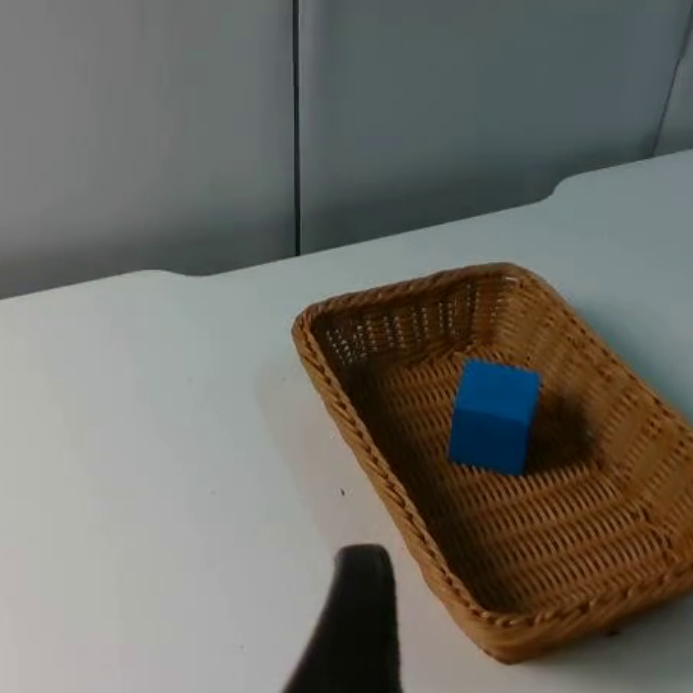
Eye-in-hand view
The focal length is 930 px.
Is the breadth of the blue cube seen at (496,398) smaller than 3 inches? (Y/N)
Y
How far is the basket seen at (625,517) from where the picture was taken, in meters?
The depth is 0.582 meters.
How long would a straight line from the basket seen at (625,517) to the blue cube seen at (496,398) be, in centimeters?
Looks like 10.7 centimeters.
